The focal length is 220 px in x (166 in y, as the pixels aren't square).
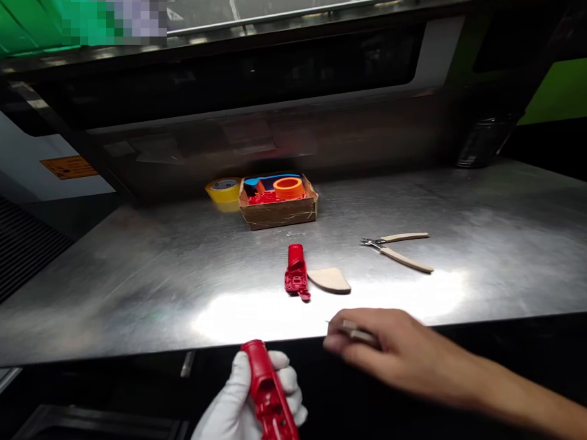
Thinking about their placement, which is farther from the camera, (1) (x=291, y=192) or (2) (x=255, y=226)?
(1) (x=291, y=192)

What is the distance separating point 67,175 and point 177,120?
433 mm

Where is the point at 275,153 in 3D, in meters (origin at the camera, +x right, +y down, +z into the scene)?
(-0.051, -0.247, 0.610)

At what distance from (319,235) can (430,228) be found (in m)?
0.209

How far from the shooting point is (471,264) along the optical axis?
1.116 ft

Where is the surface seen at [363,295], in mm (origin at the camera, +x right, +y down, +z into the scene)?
(99, 142, 316)

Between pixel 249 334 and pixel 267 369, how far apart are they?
72 millimetres

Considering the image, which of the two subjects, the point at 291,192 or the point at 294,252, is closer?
the point at 294,252

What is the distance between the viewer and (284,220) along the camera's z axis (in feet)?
1.530

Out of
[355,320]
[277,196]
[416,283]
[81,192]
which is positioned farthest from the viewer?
[81,192]

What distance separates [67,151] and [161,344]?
0.711 meters

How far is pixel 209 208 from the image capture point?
0.608 m

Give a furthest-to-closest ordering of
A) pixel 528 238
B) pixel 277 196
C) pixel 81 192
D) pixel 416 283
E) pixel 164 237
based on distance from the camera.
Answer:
1. pixel 81 192
2. pixel 277 196
3. pixel 164 237
4. pixel 528 238
5. pixel 416 283

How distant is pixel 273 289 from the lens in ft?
1.122

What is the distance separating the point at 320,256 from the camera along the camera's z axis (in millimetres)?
387

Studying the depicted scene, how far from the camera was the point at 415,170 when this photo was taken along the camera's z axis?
0.670 m

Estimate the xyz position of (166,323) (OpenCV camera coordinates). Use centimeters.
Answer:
(-18.2, 19.7, 31.2)

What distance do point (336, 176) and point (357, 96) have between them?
0.261 meters

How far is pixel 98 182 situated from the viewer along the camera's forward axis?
0.630 meters

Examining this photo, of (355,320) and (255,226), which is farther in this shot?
(255,226)

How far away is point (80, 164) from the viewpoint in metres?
0.610

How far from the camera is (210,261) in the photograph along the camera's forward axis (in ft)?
1.344

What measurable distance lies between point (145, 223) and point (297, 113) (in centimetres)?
54.4
